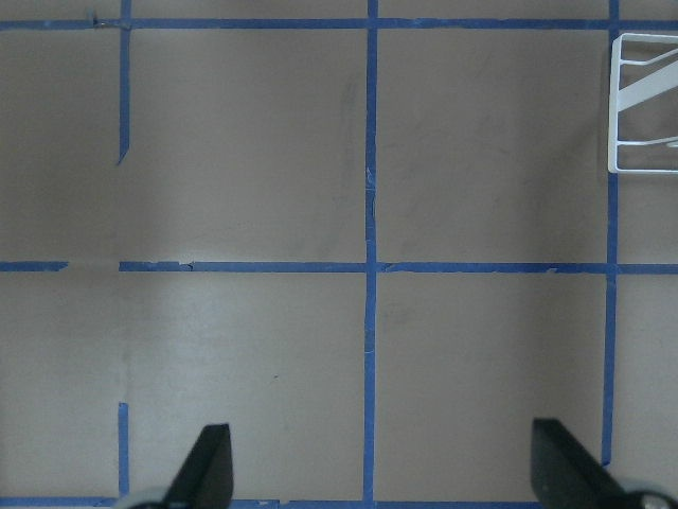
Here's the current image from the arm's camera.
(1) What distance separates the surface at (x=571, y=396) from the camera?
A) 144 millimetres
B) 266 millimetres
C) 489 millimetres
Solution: C
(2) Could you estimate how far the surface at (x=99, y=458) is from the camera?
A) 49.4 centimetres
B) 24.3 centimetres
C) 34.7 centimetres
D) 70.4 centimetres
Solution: A
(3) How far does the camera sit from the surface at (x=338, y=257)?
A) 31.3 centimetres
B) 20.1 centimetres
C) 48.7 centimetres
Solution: C
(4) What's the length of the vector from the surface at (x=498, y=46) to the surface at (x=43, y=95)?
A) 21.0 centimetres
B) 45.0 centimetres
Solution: B
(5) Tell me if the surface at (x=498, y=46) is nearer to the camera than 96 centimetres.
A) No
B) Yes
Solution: B
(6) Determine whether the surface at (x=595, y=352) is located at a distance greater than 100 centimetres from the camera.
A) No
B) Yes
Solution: A
